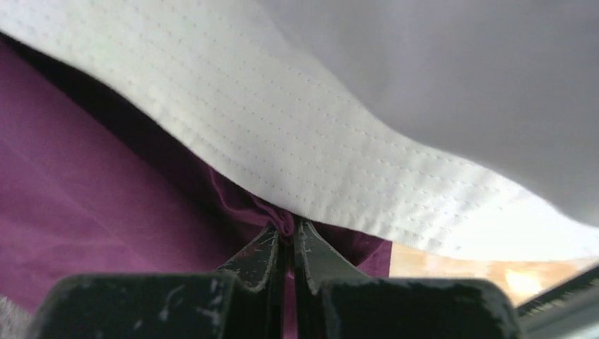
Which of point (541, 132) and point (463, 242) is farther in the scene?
point (463, 242)

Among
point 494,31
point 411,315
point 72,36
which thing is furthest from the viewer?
point 72,36

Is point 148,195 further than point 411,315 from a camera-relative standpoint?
Yes

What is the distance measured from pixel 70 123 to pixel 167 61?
57 millimetres

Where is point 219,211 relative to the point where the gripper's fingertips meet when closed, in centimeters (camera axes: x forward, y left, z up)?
(1.2, 3.8, -0.1)

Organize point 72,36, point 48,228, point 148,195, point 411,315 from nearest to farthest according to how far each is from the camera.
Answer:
point 411,315 < point 72,36 < point 148,195 < point 48,228

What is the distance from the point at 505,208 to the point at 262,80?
0.113 m

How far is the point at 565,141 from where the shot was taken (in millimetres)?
111

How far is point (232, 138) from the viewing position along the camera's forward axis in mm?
131

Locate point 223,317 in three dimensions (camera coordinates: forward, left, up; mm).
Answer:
(31, 8, -15)

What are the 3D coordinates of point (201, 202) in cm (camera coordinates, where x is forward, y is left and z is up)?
(16.1, 5.2, -1.6)

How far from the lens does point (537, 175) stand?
119mm

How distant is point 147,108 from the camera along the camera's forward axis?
129mm

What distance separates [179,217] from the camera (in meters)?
0.154

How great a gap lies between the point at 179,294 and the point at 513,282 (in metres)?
0.182

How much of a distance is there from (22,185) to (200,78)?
0.156 meters

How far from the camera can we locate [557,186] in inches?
4.70

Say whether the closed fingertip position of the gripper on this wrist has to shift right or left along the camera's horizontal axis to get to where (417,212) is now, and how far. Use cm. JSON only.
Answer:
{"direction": "right", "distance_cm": 5.3}

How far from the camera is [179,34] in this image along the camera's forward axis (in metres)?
0.113

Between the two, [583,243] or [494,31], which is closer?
[494,31]

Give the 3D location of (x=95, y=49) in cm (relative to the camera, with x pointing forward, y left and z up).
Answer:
(12.0, 8.1, 4.9)

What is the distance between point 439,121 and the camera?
0.117 m

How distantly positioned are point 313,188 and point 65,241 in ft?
0.659

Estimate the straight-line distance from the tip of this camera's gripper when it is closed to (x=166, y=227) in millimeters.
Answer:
63

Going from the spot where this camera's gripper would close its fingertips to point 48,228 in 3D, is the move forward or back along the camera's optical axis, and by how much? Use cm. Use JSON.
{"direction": "forward", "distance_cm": 6.2}

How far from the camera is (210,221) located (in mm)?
162

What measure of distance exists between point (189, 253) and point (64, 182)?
2.69 inches
